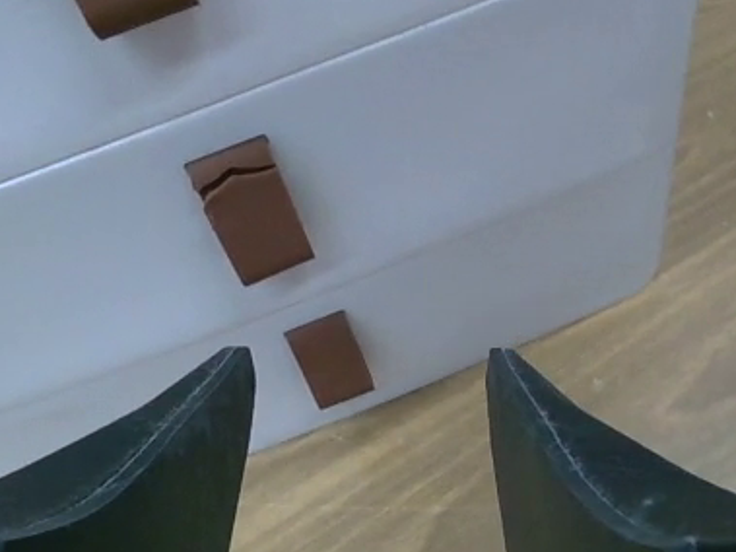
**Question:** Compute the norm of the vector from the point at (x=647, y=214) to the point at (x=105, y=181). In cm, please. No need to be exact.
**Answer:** Around 18 cm

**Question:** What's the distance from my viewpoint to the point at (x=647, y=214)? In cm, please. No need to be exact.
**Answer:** Around 26 cm

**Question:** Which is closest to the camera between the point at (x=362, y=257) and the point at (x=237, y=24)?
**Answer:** The point at (x=237, y=24)

